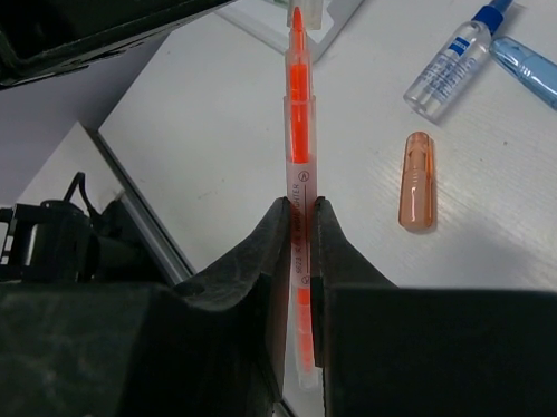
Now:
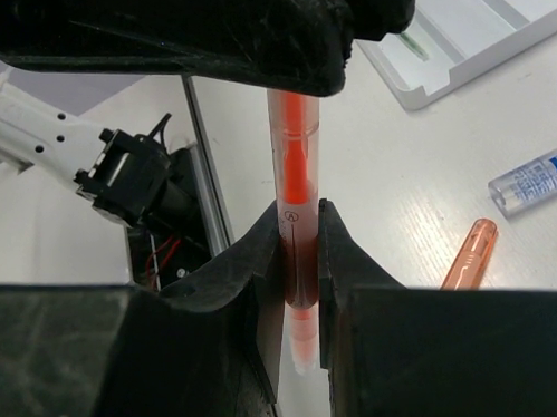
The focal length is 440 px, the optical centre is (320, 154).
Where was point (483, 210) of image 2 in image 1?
[411, 125]
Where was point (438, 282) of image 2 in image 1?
[394, 215]
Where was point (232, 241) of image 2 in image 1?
[191, 268]
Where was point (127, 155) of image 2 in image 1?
[37, 226]
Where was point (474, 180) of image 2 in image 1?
[392, 101]
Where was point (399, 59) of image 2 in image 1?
[278, 21]
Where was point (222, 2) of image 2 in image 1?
moved
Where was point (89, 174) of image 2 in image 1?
[2, 262]
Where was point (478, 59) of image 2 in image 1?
out of view
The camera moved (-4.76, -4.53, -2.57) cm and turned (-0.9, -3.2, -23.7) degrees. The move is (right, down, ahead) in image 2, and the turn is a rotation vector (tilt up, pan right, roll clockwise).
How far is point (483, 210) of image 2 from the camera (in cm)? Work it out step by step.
In image 1: (411, 125)
Lens distortion: small
With the camera's turn undone = (411, 125) rotated by (0.9, 3.2, 23.7) degrees = (442, 162)
Shift in y = 162 - 210 = -48 px
Pixels from centre = 162 - 154 = 8 px
Depth = (focal length * move down - pixels from centre * move ahead) / shift = (440 * (-4.53) - 8 * (-2.57)) / (-48) = (-1993.2 - (-20.56)) / (-48) = -1972.64 / (-48) = 41.1 cm
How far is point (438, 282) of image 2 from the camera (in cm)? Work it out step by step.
In image 1: (394, 215)
Lens distortion: small
With the camera's turn undone = (394, 215) rotated by (0.9, 3.2, 23.7) degrees = (389, 238)
Shift in x = 389 - 438 = -49 px
Pixels from centre = 389 - 320 = 69 px
Depth = (focal length * move right - pixels from centre * move ahead) / shift = (440 * (-4.76) - 69 * (-2.57)) / (-49) = (-2094.4 - (-177.33)) / (-49) = -1917.07 / (-49) = 39.1 cm
